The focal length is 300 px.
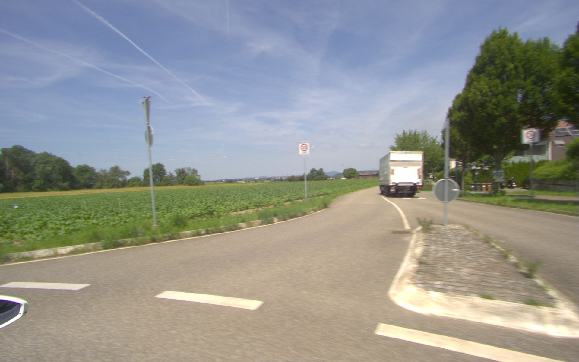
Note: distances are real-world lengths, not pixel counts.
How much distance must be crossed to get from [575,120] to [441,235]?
10.1 meters

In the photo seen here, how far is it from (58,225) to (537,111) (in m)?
24.5

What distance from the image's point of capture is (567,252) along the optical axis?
5707 millimetres

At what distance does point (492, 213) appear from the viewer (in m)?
11.8

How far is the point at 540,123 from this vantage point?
16.3 meters

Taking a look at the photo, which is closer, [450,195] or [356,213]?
[450,195]

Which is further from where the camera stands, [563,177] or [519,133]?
[563,177]

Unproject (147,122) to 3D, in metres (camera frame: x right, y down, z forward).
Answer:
(-4.09, -1.76, 8.47)

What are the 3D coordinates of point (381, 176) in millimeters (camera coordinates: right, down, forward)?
(9221, -931, 29644)

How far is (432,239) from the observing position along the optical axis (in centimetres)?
636

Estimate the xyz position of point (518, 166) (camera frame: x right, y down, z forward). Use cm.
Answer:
(2809, -236, 3642)

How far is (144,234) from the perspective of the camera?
7.81 m

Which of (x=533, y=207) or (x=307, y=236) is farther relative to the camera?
(x=533, y=207)

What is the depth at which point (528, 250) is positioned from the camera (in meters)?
5.91

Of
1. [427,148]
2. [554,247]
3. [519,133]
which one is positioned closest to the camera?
[554,247]

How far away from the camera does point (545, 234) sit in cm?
734

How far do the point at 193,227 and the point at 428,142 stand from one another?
35.7 meters

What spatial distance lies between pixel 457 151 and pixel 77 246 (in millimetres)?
26973

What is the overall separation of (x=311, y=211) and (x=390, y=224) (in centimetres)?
417

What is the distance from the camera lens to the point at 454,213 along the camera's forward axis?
40.4 feet

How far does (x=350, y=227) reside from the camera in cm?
911

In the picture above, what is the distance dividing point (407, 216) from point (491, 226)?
10.1ft

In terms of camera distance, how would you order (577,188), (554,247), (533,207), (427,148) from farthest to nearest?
(427,148) > (577,188) > (533,207) > (554,247)
